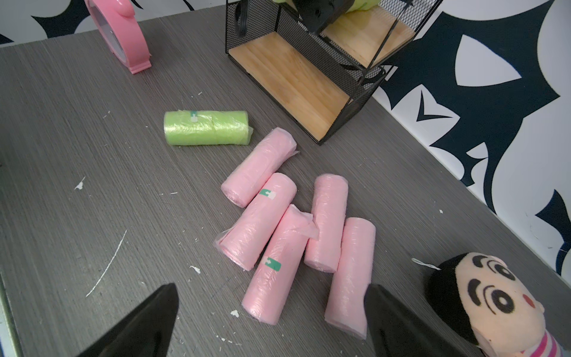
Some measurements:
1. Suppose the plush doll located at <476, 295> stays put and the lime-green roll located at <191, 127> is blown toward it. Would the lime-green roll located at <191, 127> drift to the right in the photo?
yes
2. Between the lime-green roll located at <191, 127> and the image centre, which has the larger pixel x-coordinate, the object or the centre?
the centre
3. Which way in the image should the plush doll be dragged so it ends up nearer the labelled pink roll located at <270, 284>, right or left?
left
